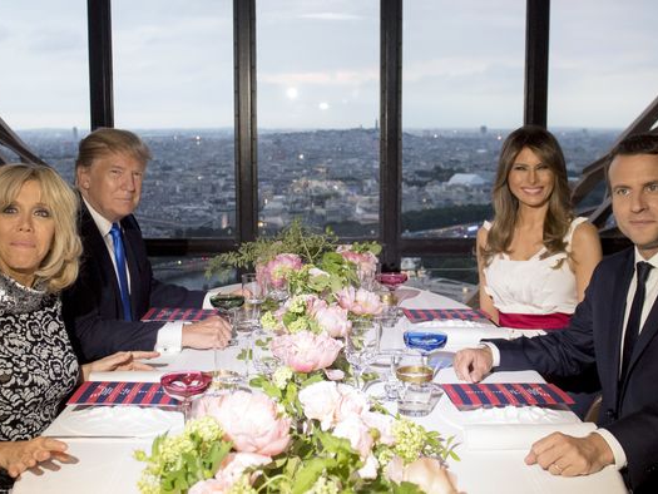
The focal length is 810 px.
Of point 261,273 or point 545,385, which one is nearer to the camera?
point 545,385

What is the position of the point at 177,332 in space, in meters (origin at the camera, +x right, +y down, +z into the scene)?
(-0.50, 0.29, 2.68)

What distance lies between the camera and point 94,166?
3242 millimetres

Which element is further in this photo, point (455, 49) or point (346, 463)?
point (455, 49)

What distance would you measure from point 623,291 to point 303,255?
1458mm

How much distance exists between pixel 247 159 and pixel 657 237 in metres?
3.03

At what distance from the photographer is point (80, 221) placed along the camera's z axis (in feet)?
9.57

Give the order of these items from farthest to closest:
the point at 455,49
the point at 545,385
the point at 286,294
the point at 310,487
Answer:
the point at 455,49
the point at 286,294
the point at 545,385
the point at 310,487

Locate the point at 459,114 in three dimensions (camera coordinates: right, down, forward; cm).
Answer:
(78, -79, 480)

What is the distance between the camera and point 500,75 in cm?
473

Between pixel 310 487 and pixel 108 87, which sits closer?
pixel 310 487

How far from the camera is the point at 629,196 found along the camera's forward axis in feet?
7.08

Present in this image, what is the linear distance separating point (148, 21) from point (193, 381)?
10.6 feet

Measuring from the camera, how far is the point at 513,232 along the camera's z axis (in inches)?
140

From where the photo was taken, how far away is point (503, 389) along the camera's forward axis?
2.10m

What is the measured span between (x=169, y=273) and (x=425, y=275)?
1.55 m

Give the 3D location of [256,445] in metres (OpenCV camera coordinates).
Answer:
(-0.09, 0.24, 0.97)

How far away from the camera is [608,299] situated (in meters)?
2.23

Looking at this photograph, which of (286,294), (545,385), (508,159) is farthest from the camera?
(508,159)

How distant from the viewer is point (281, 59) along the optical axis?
4.74 meters

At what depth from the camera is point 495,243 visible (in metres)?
3.54

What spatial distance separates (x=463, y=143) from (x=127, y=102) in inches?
79.5

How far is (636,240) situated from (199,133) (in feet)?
10.5
